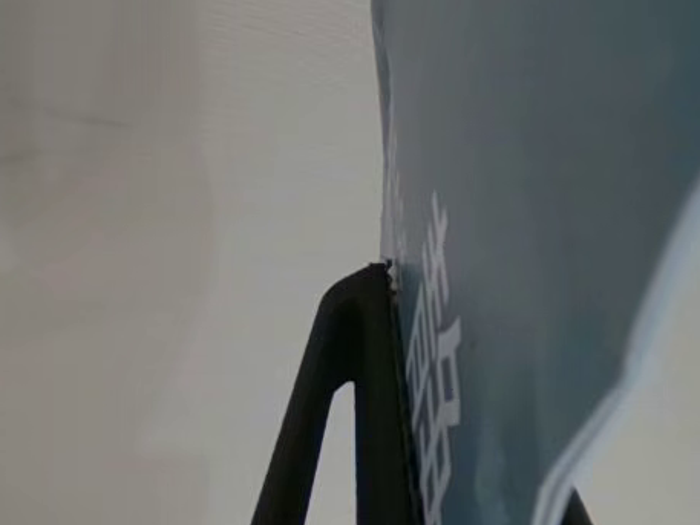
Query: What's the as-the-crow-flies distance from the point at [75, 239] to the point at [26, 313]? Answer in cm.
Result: Between the point at [75, 239] and the point at [26, 313], the distance is 4.4 centimeters.
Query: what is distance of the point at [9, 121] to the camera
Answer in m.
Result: From the viewpoint of this photo, the point at [9, 121] is 0.222 meters away.
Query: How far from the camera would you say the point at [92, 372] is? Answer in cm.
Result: The z-distance from the camera to the point at [92, 372] is 30.3 centimeters.
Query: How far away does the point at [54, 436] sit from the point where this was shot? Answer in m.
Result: The depth of the point at [54, 436] is 0.345 meters.
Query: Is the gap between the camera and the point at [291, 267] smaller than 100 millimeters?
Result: No.
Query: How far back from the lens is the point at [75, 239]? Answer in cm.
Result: The range from the camera to the point at [75, 239] is 25.2 centimeters.
